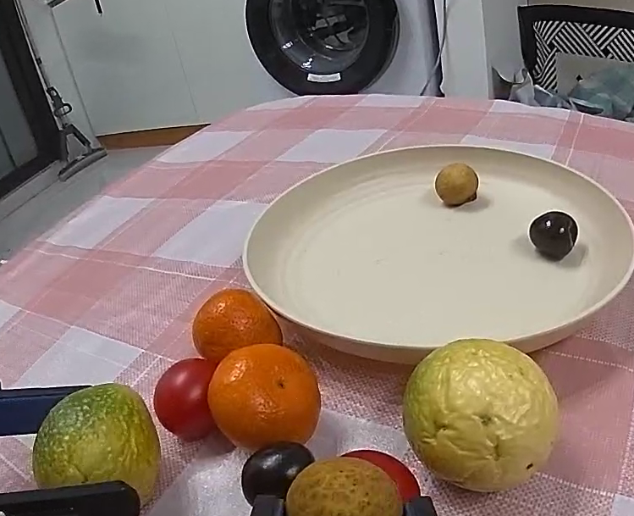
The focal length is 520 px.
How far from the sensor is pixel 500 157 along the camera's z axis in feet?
1.028

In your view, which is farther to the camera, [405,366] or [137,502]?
[405,366]

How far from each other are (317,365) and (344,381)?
1.7 cm

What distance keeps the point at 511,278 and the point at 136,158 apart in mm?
2148

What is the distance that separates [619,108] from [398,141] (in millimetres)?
1326

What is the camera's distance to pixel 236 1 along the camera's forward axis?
60.31 inches

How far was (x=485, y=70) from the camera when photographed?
1.258 meters

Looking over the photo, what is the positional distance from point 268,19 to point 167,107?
748 mm

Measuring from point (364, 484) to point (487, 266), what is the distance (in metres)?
0.169

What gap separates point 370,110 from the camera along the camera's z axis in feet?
1.686

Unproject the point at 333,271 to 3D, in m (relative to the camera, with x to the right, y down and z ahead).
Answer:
(0.008, 0.007, 0.269)

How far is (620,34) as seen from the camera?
1.378 meters

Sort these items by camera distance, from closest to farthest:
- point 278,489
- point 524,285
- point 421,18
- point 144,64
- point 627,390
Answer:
point 278,489 < point 627,390 < point 524,285 < point 421,18 < point 144,64

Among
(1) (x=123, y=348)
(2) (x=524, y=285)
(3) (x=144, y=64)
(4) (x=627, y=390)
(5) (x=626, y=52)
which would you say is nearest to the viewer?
(4) (x=627, y=390)

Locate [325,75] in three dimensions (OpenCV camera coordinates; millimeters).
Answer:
(19, -522, 1413)

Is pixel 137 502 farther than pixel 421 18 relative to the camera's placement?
No

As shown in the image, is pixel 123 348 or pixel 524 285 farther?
pixel 123 348

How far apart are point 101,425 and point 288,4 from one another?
4.998 ft

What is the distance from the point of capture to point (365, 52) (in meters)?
1.320

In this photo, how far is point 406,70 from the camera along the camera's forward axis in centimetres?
133.5

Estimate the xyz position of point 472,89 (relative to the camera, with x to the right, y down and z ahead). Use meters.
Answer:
(0.402, -0.470, 1.306)

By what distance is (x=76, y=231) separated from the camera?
41.8 centimetres

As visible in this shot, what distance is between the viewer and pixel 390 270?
0.856 feet
